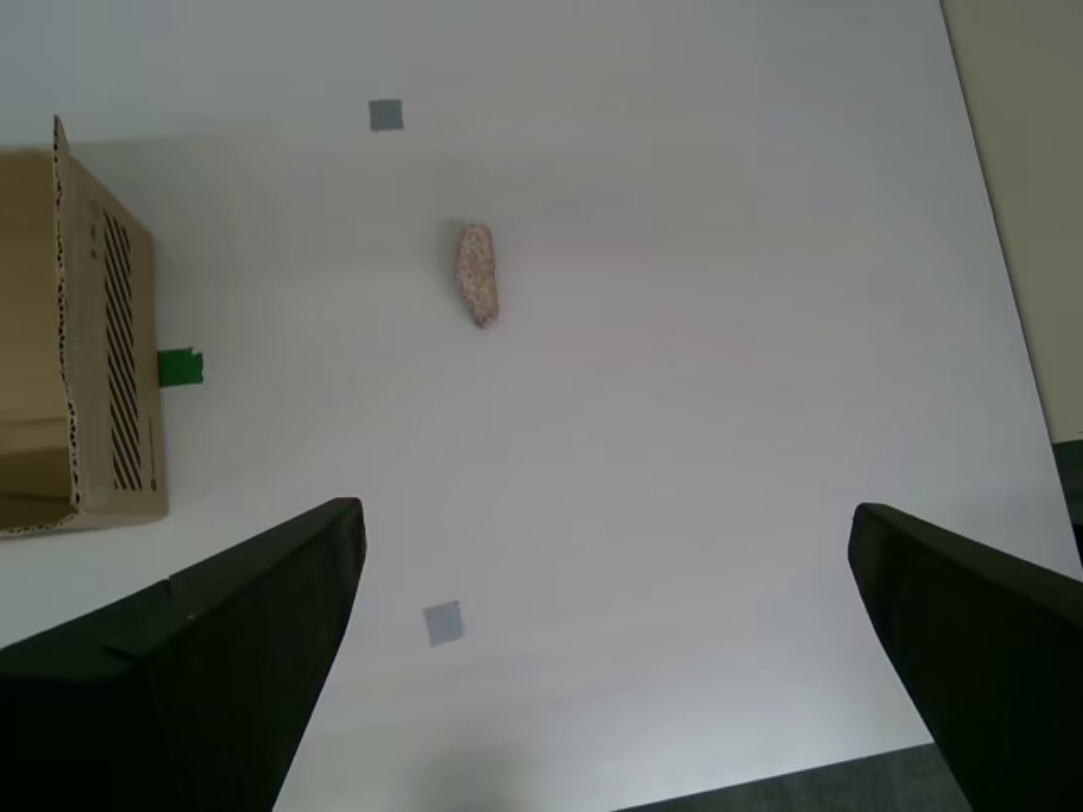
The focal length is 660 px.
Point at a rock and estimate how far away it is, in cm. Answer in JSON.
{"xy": [476, 263], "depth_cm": 45.5}
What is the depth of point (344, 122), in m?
0.489
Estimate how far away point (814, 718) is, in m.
0.468
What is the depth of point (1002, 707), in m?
0.075
